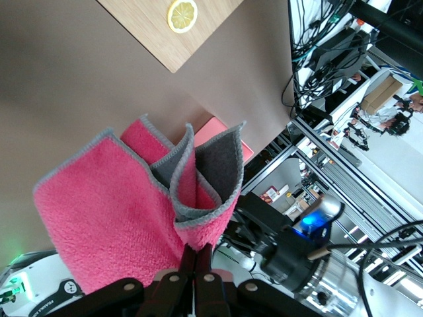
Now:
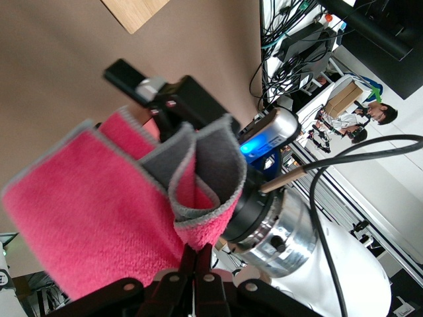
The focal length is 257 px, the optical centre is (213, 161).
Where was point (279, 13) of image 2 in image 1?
[309, 27]
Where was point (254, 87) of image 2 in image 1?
[286, 97]
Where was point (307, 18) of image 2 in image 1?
[338, 26]
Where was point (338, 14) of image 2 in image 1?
[370, 23]
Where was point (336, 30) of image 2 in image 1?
[369, 31]
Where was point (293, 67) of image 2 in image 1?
[325, 75]
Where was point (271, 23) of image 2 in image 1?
[301, 37]
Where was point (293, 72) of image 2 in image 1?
[325, 79]
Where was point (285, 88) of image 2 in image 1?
[317, 94]
